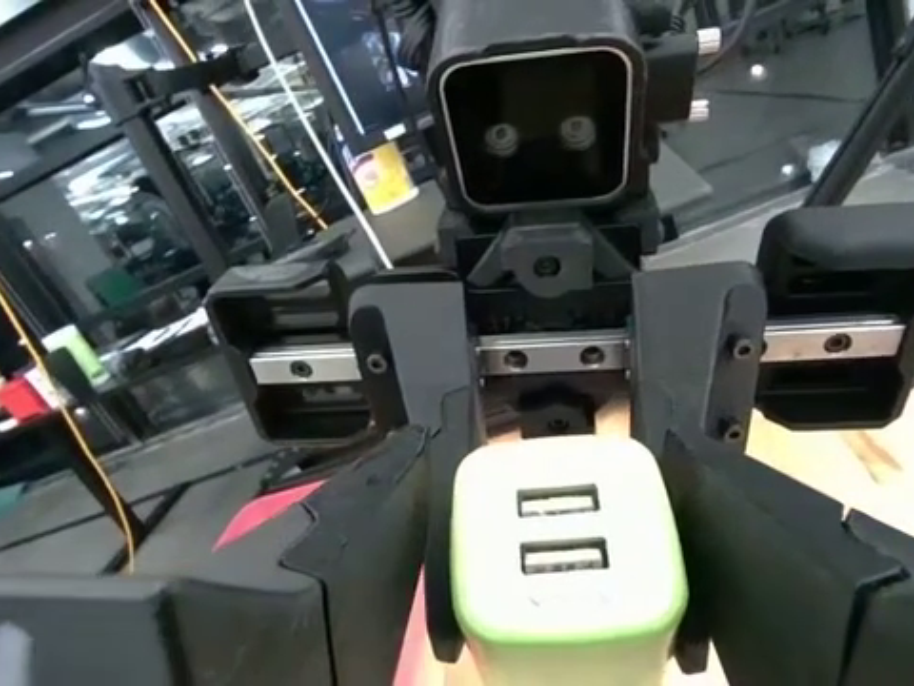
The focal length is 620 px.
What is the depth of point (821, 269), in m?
0.149
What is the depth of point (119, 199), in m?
3.215
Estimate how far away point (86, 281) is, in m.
3.367
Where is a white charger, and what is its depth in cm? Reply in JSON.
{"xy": [566, 551], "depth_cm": 8.9}
